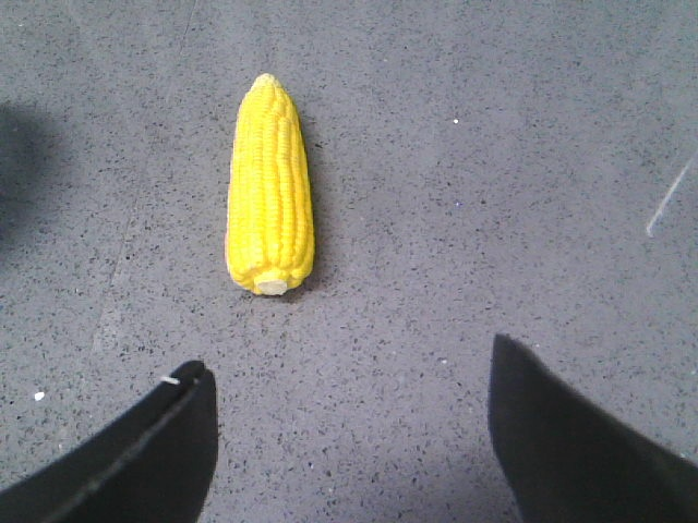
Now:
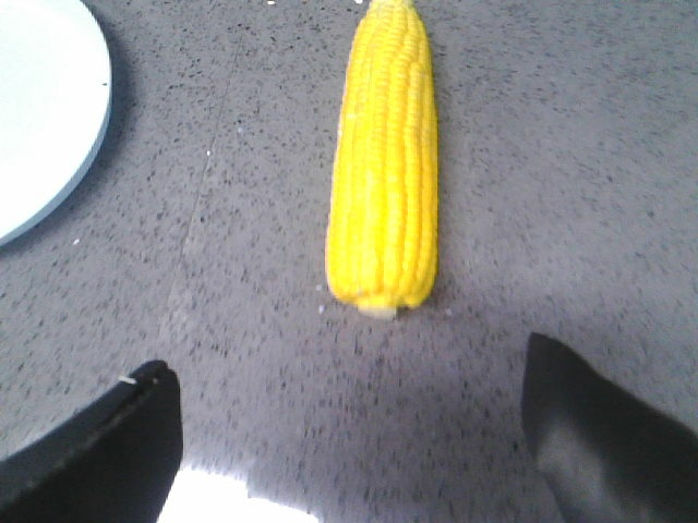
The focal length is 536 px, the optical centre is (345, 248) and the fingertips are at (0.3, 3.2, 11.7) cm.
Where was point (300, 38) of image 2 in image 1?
[203, 126]
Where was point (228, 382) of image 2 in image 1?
[154, 372]
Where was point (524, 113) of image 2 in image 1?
[379, 152]
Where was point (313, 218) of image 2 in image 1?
[220, 243]
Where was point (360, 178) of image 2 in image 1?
[245, 191]
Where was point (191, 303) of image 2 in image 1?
[119, 319]
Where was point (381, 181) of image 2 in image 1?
[261, 189]
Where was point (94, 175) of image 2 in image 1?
[36, 240]
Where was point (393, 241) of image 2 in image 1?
[272, 225]
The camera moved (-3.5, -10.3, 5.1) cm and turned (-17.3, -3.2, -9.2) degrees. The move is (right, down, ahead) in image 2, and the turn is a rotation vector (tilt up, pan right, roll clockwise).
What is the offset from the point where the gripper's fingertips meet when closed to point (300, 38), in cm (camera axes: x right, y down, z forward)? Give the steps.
Same point in image 1: (203, 126)
Lens distortion: small
Without the rotation = (203, 126) rotated by (17.3, 3.2, 9.2) degrees = (256, -82)
Parallax in y = -82 - 38 = -120 px
Pixels from centre = -82 - 248 = -330 px
Depth = (focal length × move down - pixels from centre × move ahead) / parallax = (536 × (-10.3) - (-330) × 5.1) / (-120) = (-5520.8 - (-1683)) / (-120) = -3837.8 / (-120) = 32.0 cm
Right of the camera = (x - centre x) × depth / focal length = (300 - 345) × 32.0 / 536 = -2.7 cm
Down from the camera = (y - centre y) × depth / focal length = (38 - 248) × 32.0 / 536 = -12.5 cm
Offset = (right, down, depth) - fingertips = (-2.7, -12.5, 32.0) - (0.3, 3.2, 11.7) = (-3.0, -15.7, 20.3) cm
Between the fingers? no
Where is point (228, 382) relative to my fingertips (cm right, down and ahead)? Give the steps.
Same point in image 1: (154, 372)
Lens distortion: small
Without the rotation = (154, 372) rotated by (17.3, 3.2, 9.2) degrees = (186, 179)
Parallax in y = 179 - 382 = -203 px
Pixels from centre = 179 - 248 = -69 px
Depth = (focal length × move down - pixels from centre × move ahead) / parallax = (536 × (-10.3) - (-69) × 5.1) / (-203) = (-5520.8 - (-351.9)) / (-203) = -5168.9 / (-203) = 25.5 cm
Right of the camera = (x - centre x) × depth / focal length = (228 - 345) × 25.5 / 536 = -5.6 cm
Down from the camera = (y - centre y) × depth / focal length = (382 - 248) × 25.5 / 536 = 6.4 cm
Offset = (right, down, depth) - fingertips = (-5.6, 6.4, 25.5) - (0.3, 3.2, 11.7) = (-5.9, 3.2, 13.8) cm
Between the fingers? no
